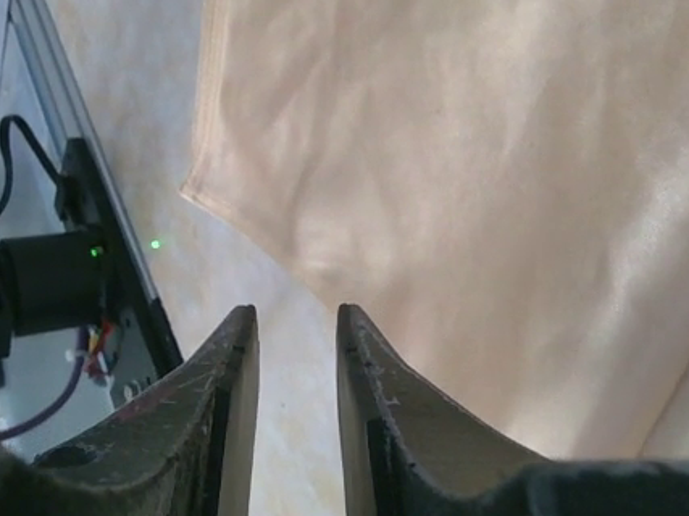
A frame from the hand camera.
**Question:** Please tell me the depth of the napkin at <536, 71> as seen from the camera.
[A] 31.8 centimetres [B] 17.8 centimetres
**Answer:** B

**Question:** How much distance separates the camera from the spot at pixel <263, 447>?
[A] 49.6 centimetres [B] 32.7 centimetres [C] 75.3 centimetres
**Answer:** B

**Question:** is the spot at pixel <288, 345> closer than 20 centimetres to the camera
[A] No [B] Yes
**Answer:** A

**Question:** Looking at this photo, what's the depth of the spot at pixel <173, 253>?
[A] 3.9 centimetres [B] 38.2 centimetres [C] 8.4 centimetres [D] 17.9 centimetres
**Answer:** B

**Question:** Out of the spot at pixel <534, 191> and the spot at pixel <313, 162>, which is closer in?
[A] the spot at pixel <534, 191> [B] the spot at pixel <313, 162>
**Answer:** A

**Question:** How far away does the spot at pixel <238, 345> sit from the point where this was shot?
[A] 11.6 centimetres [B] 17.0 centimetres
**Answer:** A

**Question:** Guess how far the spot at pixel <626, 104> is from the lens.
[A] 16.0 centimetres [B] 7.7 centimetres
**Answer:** A

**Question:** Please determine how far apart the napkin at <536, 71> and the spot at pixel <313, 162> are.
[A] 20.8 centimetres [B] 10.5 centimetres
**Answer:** B

